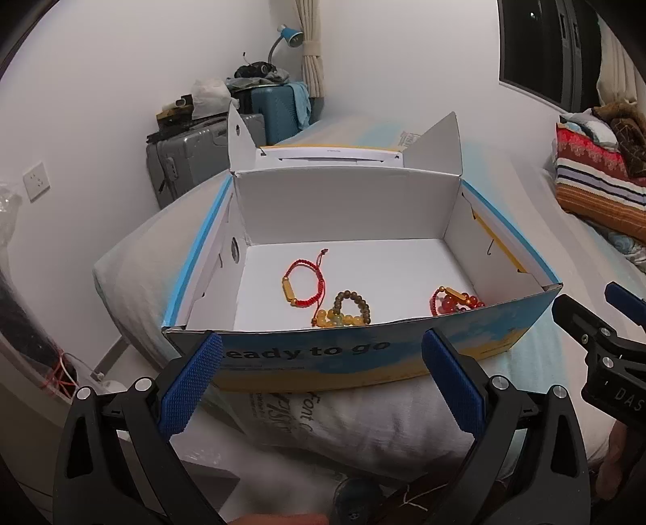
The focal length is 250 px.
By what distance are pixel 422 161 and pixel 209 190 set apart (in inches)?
19.05

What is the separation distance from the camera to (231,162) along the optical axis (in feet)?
0.964

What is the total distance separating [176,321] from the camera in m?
0.140

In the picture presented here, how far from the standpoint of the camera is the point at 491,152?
940 mm

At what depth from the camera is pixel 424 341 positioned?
0.105 metres

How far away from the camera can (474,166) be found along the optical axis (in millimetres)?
790

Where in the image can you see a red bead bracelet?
(454, 301)

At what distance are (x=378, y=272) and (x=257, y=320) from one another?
0.169 meters

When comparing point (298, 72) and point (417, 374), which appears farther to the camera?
point (298, 72)

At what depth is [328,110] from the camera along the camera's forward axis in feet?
4.022

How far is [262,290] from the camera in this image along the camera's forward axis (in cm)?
30.1

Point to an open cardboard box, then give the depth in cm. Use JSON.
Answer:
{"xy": [347, 201], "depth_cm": 33.4}

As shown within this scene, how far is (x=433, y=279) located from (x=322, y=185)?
7.80 inches

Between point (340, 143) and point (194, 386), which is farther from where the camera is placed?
point (340, 143)

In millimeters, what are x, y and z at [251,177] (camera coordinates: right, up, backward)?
(-89, 112, -296)

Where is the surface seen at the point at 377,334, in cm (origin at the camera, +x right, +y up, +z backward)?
(3.4, -4.2, -14.3)

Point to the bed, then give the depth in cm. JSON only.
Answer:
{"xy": [363, 416], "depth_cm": 20.6}

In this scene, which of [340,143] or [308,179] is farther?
[340,143]

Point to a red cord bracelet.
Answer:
[304, 282]

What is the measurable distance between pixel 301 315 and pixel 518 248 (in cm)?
26.4

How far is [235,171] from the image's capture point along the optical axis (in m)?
0.310
